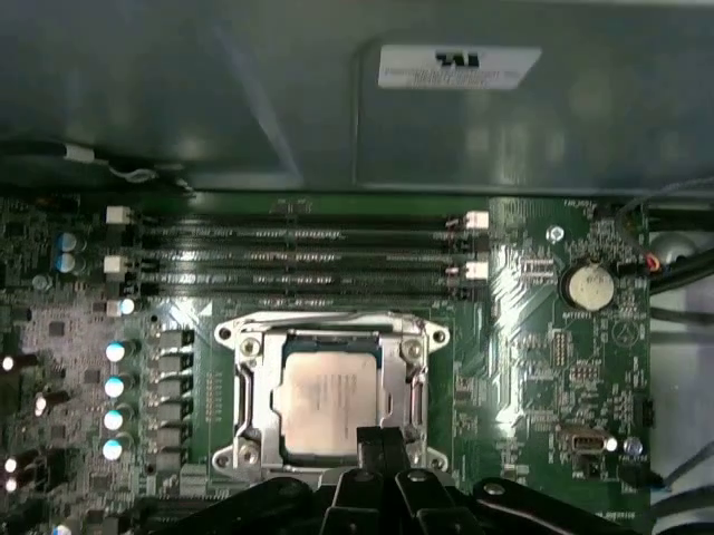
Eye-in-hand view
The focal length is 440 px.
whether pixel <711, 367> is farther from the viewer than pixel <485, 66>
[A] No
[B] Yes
[B] Yes
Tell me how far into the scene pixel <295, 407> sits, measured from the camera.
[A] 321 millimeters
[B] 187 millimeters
[B] 187 millimeters
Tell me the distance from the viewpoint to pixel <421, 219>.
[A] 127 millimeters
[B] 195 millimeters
[B] 195 millimeters
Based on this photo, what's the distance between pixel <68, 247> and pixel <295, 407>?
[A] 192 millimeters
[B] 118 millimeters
[B] 118 millimeters
